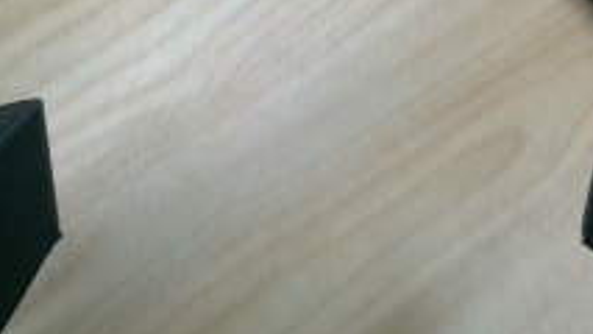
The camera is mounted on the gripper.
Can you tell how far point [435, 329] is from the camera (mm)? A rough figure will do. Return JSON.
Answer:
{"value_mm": 139}
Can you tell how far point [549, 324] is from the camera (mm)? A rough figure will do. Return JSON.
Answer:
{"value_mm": 141}
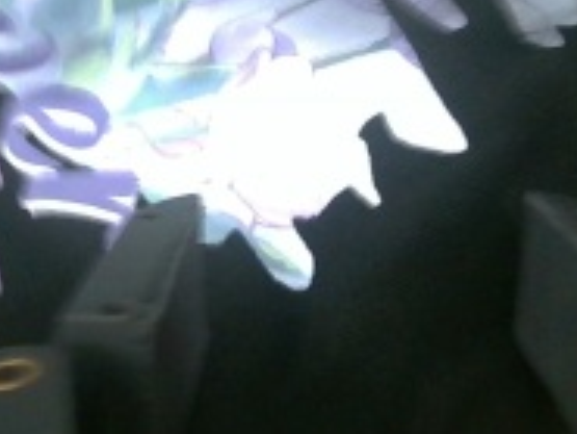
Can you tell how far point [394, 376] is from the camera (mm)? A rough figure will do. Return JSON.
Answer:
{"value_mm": 110}
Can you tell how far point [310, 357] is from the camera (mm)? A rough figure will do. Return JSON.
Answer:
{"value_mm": 113}
